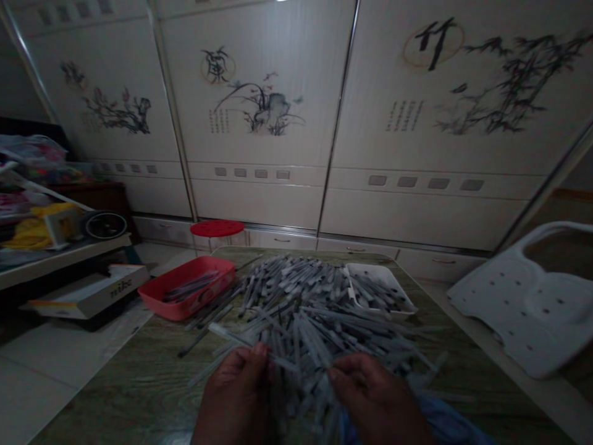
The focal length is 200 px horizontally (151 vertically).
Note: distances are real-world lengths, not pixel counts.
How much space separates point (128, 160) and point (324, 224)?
158.4 cm

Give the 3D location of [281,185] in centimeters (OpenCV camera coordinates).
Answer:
(-9.9, -31.8, 128.6)

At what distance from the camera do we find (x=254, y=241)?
4.904ft

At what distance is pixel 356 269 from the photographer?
1.996 feet

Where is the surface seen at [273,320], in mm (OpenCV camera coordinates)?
(-49, 269, 397)

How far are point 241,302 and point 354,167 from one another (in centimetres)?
103.7

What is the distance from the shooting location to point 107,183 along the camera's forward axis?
1381mm

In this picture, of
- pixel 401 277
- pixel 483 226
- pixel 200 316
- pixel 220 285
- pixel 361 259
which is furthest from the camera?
pixel 483 226

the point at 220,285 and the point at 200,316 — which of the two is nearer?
the point at 200,316

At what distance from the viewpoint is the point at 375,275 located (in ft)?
1.98

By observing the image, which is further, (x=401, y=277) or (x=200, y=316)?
(x=401, y=277)

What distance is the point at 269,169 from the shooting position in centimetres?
126.8

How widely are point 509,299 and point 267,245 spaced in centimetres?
134.5

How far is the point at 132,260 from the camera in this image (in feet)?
4.15

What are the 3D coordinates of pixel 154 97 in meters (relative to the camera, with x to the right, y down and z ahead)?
(-0.843, -0.979, 1.162)

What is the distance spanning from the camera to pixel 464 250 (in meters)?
1.27

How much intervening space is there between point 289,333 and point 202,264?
0.35m

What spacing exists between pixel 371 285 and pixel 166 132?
64.28 inches

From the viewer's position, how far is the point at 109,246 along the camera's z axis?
1.03 meters

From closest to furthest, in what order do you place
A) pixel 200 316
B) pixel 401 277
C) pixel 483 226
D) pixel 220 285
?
1. pixel 200 316
2. pixel 220 285
3. pixel 401 277
4. pixel 483 226

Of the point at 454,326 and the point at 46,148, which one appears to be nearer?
the point at 454,326

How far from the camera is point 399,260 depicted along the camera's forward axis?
131.8cm

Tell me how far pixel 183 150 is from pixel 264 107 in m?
0.66
